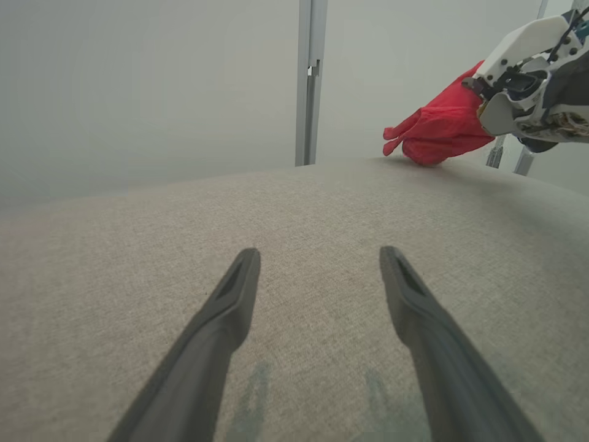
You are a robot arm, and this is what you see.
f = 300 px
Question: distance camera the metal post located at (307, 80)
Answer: 69.7 cm.

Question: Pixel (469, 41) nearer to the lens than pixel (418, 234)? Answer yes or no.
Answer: No.

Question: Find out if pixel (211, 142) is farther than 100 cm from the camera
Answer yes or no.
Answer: No.

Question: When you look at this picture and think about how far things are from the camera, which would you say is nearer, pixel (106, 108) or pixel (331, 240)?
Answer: Pixel (331, 240).

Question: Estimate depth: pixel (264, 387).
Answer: 11.8 cm.

